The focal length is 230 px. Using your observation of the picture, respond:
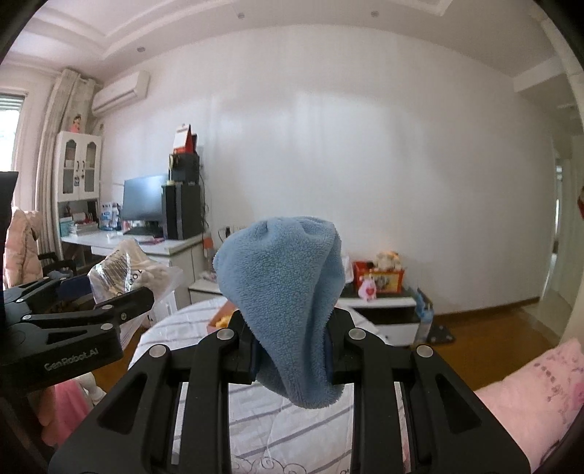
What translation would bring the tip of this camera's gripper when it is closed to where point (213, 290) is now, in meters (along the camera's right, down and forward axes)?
(-0.493, 0.301, 1.238)

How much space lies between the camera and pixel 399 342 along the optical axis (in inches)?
50.58

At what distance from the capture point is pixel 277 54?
1.40m

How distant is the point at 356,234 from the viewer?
1581mm

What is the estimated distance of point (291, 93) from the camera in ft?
4.76

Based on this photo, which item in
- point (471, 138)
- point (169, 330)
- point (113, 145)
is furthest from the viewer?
point (113, 145)

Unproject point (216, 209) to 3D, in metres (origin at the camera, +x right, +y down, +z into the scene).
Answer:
(-0.559, -0.217, 1.652)

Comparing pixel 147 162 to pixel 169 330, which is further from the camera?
pixel 147 162

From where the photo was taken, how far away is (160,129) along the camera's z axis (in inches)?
63.23

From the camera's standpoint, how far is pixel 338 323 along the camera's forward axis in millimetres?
89

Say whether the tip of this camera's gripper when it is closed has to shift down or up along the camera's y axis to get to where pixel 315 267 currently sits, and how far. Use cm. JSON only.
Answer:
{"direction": "up", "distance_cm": 2.5}

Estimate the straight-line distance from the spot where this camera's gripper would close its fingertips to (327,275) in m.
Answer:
0.04

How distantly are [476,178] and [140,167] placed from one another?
117.95 inches

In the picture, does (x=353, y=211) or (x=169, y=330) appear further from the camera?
(x=353, y=211)

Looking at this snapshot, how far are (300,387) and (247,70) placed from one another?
2.01 metres

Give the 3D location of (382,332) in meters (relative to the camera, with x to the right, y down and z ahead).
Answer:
(0.587, 0.607, 1.264)

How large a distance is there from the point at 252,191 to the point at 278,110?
64.9cm

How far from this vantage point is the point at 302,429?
235 millimetres

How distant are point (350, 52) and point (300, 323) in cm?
204.9

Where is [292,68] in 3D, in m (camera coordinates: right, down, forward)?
(0.020, -1.329, 1.412)

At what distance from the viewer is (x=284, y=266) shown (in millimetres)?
84

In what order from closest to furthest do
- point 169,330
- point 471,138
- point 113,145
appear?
point 169,330 → point 471,138 → point 113,145

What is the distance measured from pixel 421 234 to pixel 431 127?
87.3 centimetres

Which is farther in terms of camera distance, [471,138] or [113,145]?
[113,145]

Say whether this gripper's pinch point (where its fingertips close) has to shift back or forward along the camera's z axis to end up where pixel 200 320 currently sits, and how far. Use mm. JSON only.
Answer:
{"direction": "forward", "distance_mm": 392}

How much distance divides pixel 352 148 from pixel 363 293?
1.00m

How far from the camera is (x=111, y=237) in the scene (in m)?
1.51
